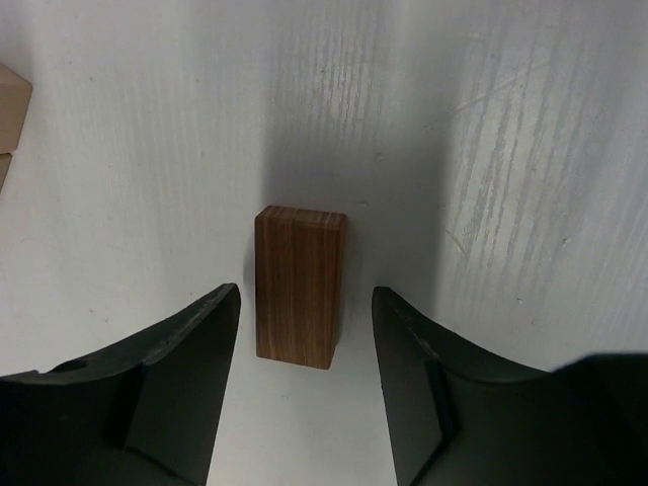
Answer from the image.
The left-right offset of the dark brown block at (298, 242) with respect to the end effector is 0.2 centimeters to the left.
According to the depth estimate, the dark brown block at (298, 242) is 13.3 centimeters from the camera.
